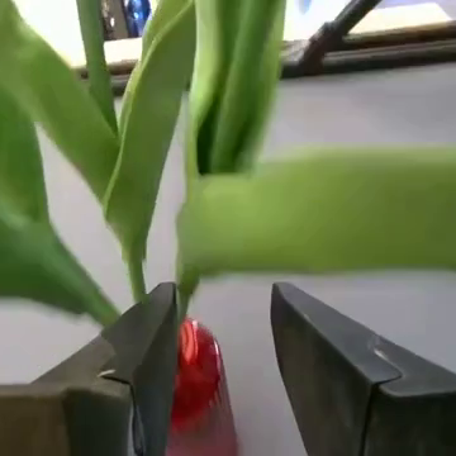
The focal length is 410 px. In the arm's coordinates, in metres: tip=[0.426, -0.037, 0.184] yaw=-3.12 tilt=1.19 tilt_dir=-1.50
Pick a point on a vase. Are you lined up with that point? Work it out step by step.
Vase: pixel (195, 370)
Spot straight below the gripper: (224, 303)
Error right in the image ≈ -0.015 m
Error up in the image ≈ 0.017 m (measured in the arm's xy plane; from this camera angle, the point appears below the landing spot)
Image right, in the arm's axes = (cos(yaw), sin(yaw)) = (cos(-3.12), sin(-3.12)) = (-1.000, -0.022)
Image up, in the arm's axes = (-sin(yaw), cos(yaw)) = (0.022, -1.000)
Move = error right × image right + error up × image up = -0.015 × (-1.000, -0.022) + 0.017 × (0.022, -1.000) = (0.015, -0.017) m
New position = tip + move = (0.426, -0.037) + (0.015, -0.017) = (0.441, -0.054) m
Length of the move = √(0.015² + (-0.017)²) = 0.023 m
Lined up (within 0.02 m)? 0.023 ≥ 0.02, so no
